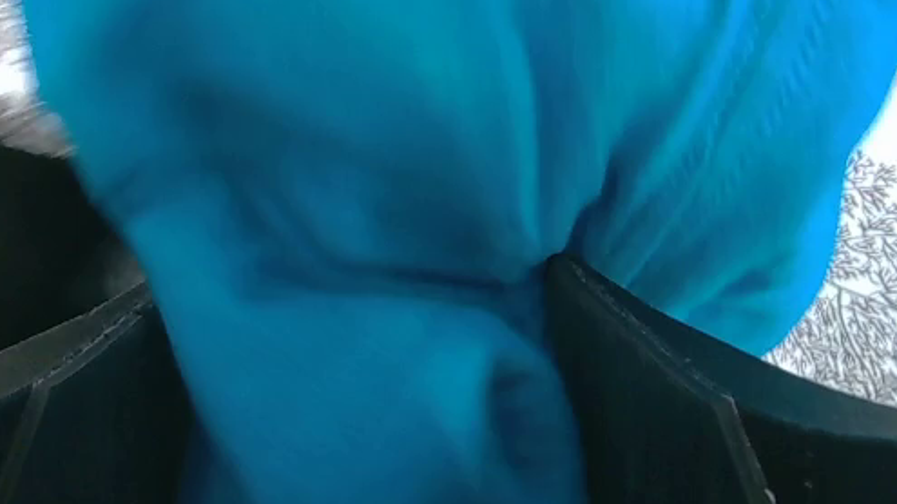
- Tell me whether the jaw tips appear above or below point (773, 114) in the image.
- In the image, the jaw tips are below point (773, 114).
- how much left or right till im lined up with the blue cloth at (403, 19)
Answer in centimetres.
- From here, 0.5 cm to the right.
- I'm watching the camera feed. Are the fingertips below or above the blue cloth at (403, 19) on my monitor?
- The fingertips appear below the blue cloth at (403, 19) in the picture.
